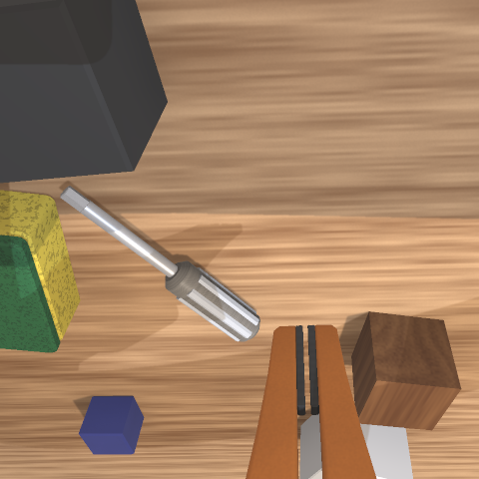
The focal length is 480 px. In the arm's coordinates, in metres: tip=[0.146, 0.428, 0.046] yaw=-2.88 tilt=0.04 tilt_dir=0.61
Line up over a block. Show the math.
Block: at (67, 89)
Spot straight below the gripper: (307, 181)
Error right in the picture ≈ -0.063 m
Error up in the picture ≈ 0.066 m
Picture right, in the arm's axes = (cos(yaw), sin(yaw)) = (cos(-2.88), sin(-2.88)) = (-0.966, -0.259)
Picture up, in the arm's axes = (-sin(yaw), cos(yaw)) = (0.259, -0.966)
Move = error right * picture right + error up * picture up = -0.063 * (-0.966, -0.259) + 0.066 * (0.259, -0.966) = (0.078, -0.047) m
Target = tip + move = (0.146, 0.428) + (0.078, -0.047) = (0.224, 0.381) m
Distance to move = sqrt(0.078^2 + (-0.047)^2) = 0.091 m
Already lined up (within 0.02 m)? 0.091 >= 0.02, so no
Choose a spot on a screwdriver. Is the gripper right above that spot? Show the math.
Screwdriver: at (179, 276)
Spot straight below the gripper: (307, 181)
Error right in the picture ≈ -0.062 m
Error up in the picture ≈ -0.045 m
Picture right, in the arm's axes = (cos(yaw), sin(yaw)) = (cos(-2.88), sin(-2.88)) = (-0.966, -0.259)
Picture up, in the arm's axes = (-sin(yaw), cos(yaw)) = (0.259, -0.966)
Move = error right * picture right + error up * picture up = -0.062 * (-0.966, -0.259) + (-0.045) * (0.259, -0.966) = (0.048, 0.060) m
Target = tip + move = (0.146, 0.428) + (0.048, 0.060) = (0.194, 0.488) m
Distance to move = sqrt(0.048^2 + 0.060^2) = 0.077 m
Lined up (within 0.02 m)? 0.077 >= 0.02, so no
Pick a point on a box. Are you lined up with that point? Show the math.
Box: at (379, 445)
Spot straight below the gripper: (307, 181)
Error right in the picture ≈ 0.046 m
Error up in the picture ≈ -0.203 m
Picture right, in the arm's axes = (cos(yaw), sin(yaw)) = (cos(-2.88), sin(-2.88)) = (-0.966, -0.259)
Picture up, in the arm's axes = (-sin(yaw), cos(yaw)) = (0.259, -0.966)
Move = error right * picture right + error up * picture up = 0.046 * (-0.966, -0.259) + (-0.203) * (0.259, -0.966) = (-0.097, 0.184) m
Target = tip + move = (0.146, 0.428) + (-0.097, 0.184) = (0.049, 0.612) m
Distance to move = sqrt((-0.097)^2 + 0.184^2) = 0.208 m
Lined up (within 0.02 m)? 0.208 >= 0.02, so no
